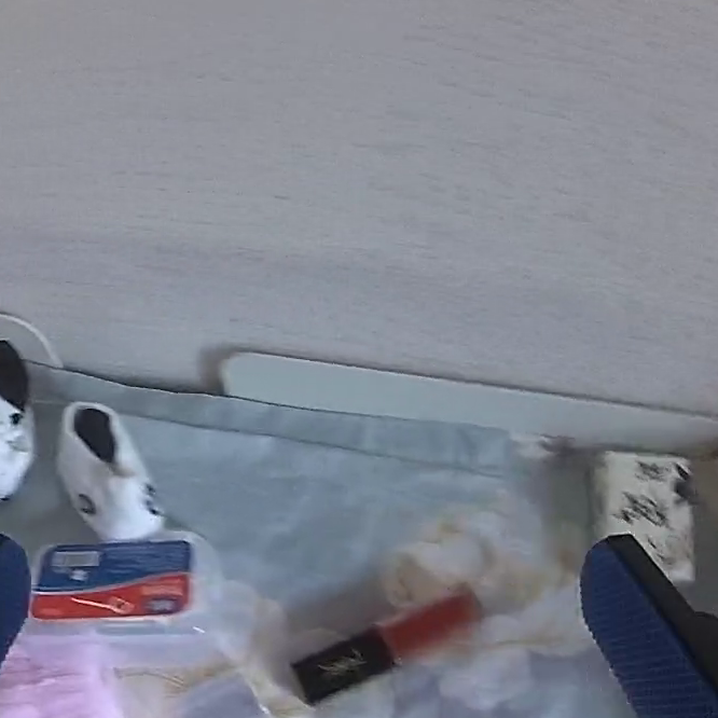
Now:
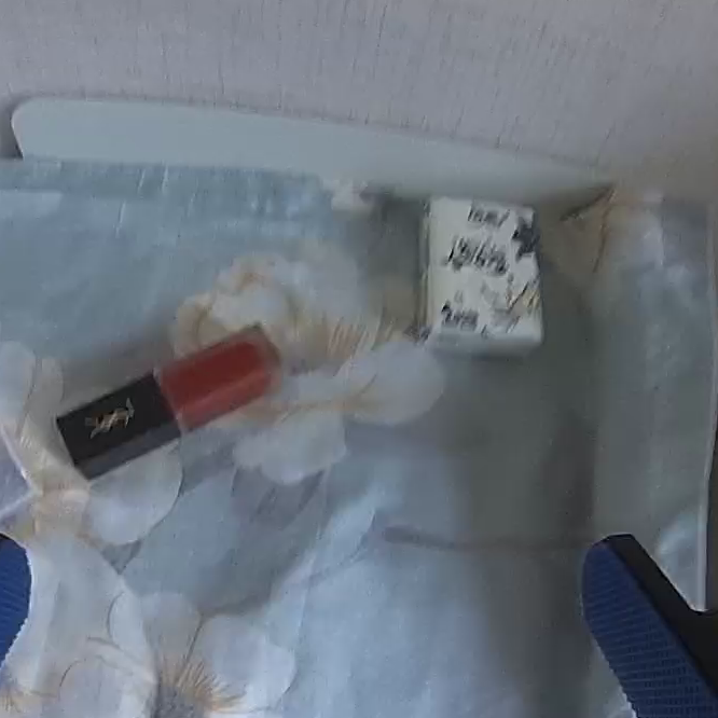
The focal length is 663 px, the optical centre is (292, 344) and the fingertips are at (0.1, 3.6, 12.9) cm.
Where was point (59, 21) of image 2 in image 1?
[277, 293]
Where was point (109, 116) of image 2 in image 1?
[320, 374]
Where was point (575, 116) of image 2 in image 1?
out of view
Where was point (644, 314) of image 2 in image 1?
out of view
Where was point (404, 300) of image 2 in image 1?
[579, 544]
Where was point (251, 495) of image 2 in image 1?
out of view
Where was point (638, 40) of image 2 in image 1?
out of view
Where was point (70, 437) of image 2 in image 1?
[304, 677]
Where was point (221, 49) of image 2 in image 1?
[434, 331]
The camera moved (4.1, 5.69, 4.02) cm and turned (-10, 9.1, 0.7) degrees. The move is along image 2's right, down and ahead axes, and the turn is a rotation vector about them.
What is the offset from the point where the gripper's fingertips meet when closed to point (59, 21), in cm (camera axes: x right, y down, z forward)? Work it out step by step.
Match in image 1: (277, 293)
Lens distortion: too large to triangulate
Estimated depth: about 22.0 cm
Right of the camera: about -8.9 cm
Down from the camera: about -12.3 cm
Offset = (right, down, depth) - fingertips = (-8.9, -12.3, 22.0) - (0.1, 3.6, 12.9) = (-9.0, -15.9, 9.1) cm
Would the fingertips close on that exact spot? no
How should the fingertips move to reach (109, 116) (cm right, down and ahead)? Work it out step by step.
Match in image 1: (320, 374)
Lens distortion: too large to triangulate
Estimated depth: about 26.0 cm
Right of the camera: about -7.7 cm
Down from the camera: about -9.6 cm
Offset = (right, down, depth) - fingertips = (-7.7, -9.6, 26.0) - (0.1, 3.6, 12.9) = (-7.8, -13.2, 13.1) cm
Would the fingertips close on that exact spot? no
